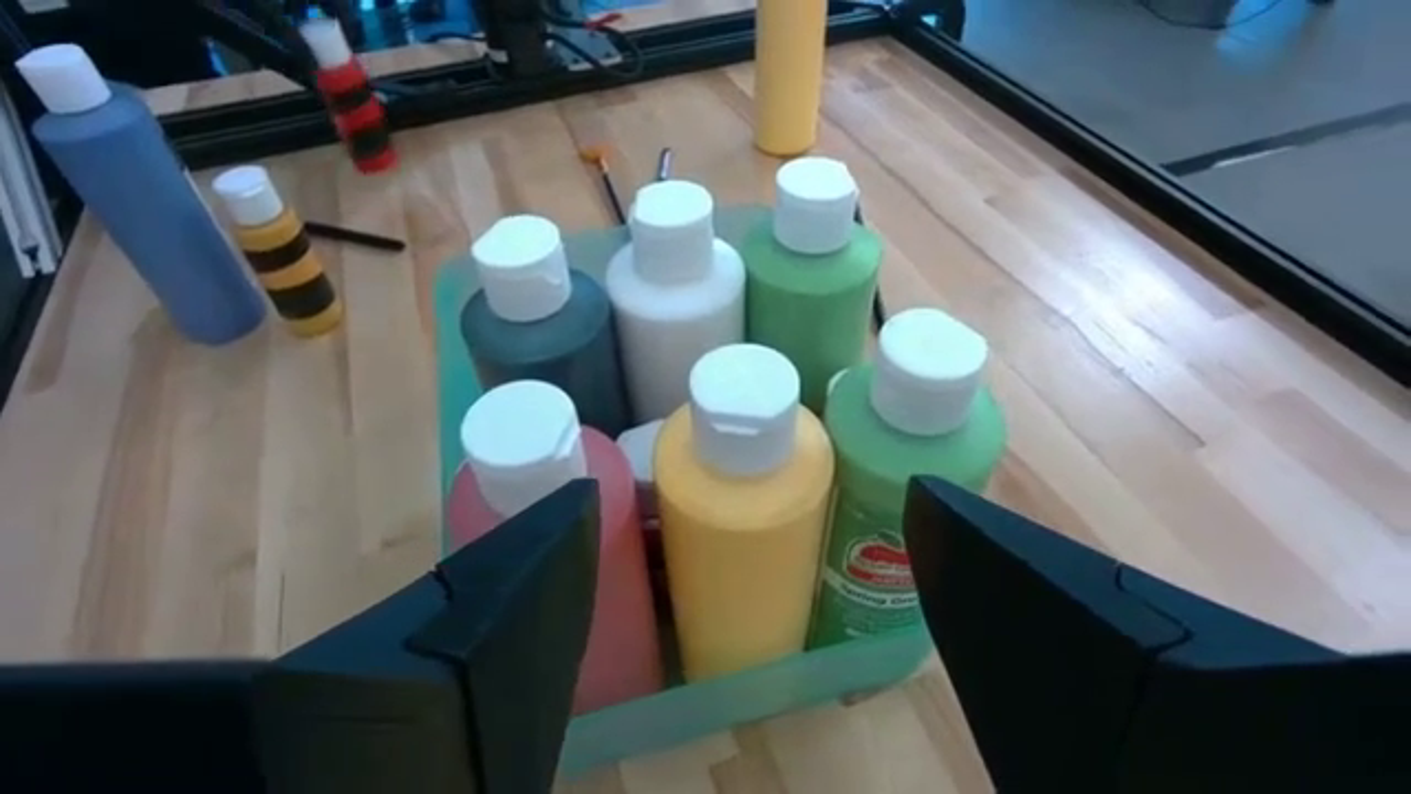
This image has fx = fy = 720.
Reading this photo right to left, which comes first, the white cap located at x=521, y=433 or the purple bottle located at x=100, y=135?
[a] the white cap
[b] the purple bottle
[a]
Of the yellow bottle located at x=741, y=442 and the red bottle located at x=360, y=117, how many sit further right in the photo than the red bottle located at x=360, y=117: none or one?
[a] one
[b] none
[a]
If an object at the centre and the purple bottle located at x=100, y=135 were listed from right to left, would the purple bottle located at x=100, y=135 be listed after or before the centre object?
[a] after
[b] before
[a]
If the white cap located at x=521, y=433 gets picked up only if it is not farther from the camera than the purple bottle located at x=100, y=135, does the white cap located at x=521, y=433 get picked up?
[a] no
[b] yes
[b]
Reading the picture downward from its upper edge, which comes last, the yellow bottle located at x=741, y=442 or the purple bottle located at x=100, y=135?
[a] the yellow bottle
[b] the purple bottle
[a]
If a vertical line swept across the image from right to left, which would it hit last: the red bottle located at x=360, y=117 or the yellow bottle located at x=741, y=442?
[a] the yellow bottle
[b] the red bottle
[b]
